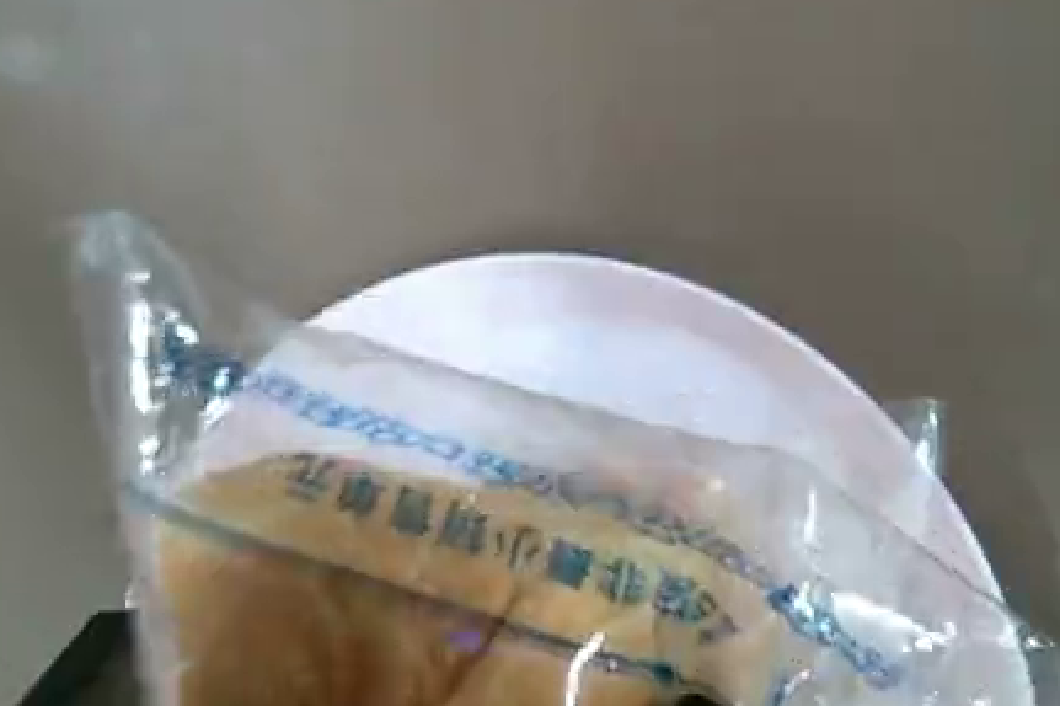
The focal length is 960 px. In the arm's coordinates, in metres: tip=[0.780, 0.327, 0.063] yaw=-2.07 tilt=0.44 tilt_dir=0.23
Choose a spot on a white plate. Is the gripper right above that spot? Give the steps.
White plate: at (680, 333)
Where the gripper would land: (430, 615)
Offset right in the picture ≈ 0.038 m
Offset up in the picture ≈ 0.051 m
Picture right, in the arm's axes = (cos(yaw), sin(yaw)) = (cos(-2.07), sin(-2.07)) = (-0.479, -0.878)
Picture up, in the arm's axes = (-sin(yaw), cos(yaw)) = (0.878, -0.479)
Move = offset right × picture right + offset up × picture up = 0.038 × (-0.479, -0.878) + 0.051 × (0.878, -0.479) = (0.027, -0.058) m
Goal = tip + move = (0.780, 0.327) + (0.027, -0.058) = (0.807, 0.269) m
Distance to move = √(0.027² + (-0.058)²) = 0.064 m
Lined up (within 0.02 m)? 0.064 ≥ 0.02, so no
